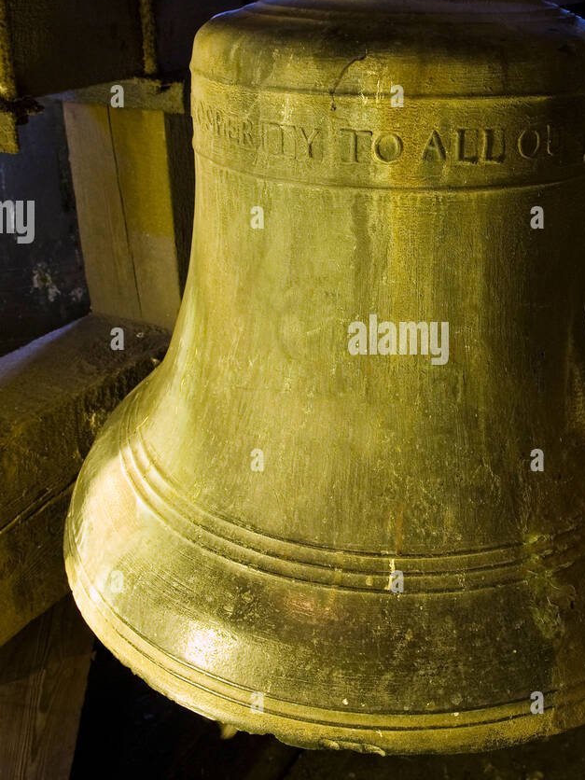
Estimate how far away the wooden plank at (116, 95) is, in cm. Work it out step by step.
Opposite edges: (58, 97), (188, 109)
Physical span ≈ 26.5 cm
Span in the image = √((188 − 58)² + (109 − 97)²) = 131 px
Focal length ≈ 910 px
Depth = focal length × physical span / span in the image = 910 × 26.5 / 131 = 184.1 cm
